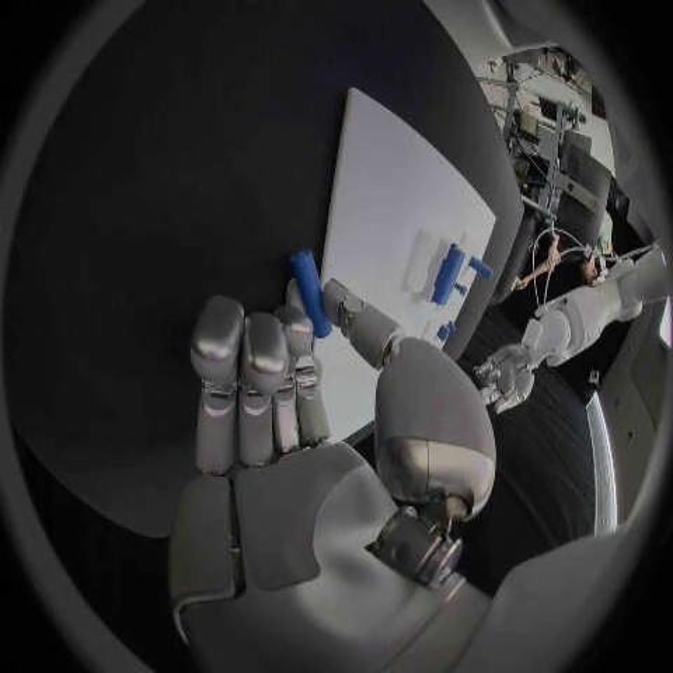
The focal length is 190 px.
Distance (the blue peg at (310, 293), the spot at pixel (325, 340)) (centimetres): 5.7
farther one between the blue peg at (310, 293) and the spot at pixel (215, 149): blue peg at (310, 293)
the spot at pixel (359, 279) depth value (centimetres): 16.4
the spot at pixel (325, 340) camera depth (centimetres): 17.8
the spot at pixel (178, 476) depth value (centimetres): 17.3
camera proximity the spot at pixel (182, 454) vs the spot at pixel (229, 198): spot at pixel (229, 198)
